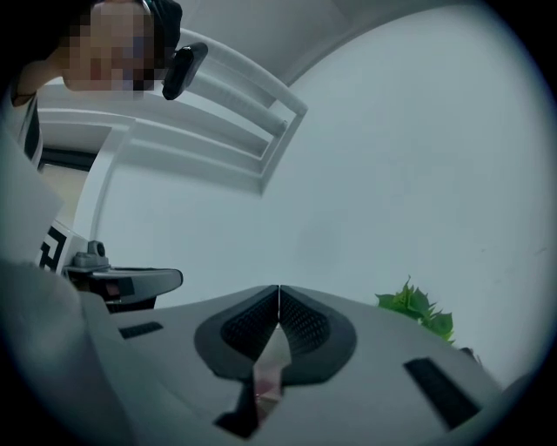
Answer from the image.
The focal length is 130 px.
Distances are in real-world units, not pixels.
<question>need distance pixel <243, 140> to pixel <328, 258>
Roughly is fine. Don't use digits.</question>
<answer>ninety-three centimetres</answer>
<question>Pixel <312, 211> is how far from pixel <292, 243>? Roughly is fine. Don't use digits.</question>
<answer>eighteen centimetres</answer>
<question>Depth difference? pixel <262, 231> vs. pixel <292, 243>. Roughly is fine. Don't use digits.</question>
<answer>twenty centimetres</answer>
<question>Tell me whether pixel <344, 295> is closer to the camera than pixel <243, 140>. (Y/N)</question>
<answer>Y</answer>
